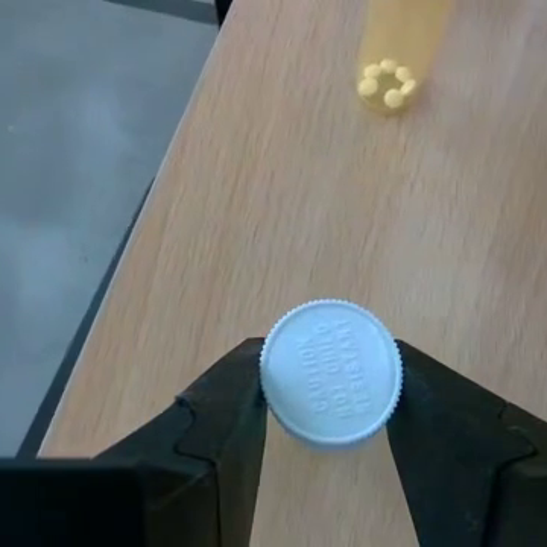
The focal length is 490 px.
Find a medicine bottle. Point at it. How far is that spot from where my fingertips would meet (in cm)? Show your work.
Where the fingertips would meet: at (333, 363), depth: about 11.0 cm
Medicine bottle: at (328, 373), depth: about 8.6 cm
Ahead = object depth - fingertip depth = 8.6 - 11.0 = -2.4 cm
Right of the fingertips: about -0.3 cm
Down from the fingertips: about -0.3 cm
Total distance = sqrt(ahead^2 + right^2 + down^2) = sqrt((-2.4)^2 + (-0.3)^2 + (-0.3)^2) = 2.4 cm
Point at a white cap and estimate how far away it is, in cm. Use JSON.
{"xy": [272, 398], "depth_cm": 8.5}
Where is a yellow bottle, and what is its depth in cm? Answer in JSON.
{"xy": [401, 37], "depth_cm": 15.2}
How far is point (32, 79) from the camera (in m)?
1.337
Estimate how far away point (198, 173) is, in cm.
16.5
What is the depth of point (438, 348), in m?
0.147
